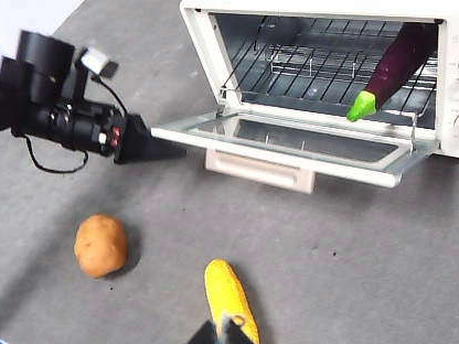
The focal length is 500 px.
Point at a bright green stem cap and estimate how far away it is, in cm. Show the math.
Pixel: (363, 106)
Edge pixels: (357, 119), (372, 94)
Span in pixels = √((372 − 357)² + (119 − 94)²) = 29 px
Physical span ≈ 3.1 cm
Distance = focal length × physical span / span in pixels = 500 × 3.1 / 29 = 53.4 cm
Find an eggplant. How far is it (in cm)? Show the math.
Pixel: (415, 42)
Edge pixels: (378, 62), (405, 81)
Span in pixels = √((405 − 378)² + (81 − 62)²) = 33 px
Physical span ≈ 3.5 cm
Distance = focal length × physical span / span in pixels = 500 × 3.5 / 33 = 53.0 cm
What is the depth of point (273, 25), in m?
0.681
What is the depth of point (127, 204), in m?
0.705
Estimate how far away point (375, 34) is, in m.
0.686
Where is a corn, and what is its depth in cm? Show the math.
Pixel: (226, 298)
Edge pixels: (211, 312), (246, 299)
Span in pixels = √((246 − 211)² + (312 − 299)²) = 37 px
Physical span ≈ 4.0 cm
Distance = focal length × physical span / span in pixels = 500 × 4.0 / 37 = 54.1 cm
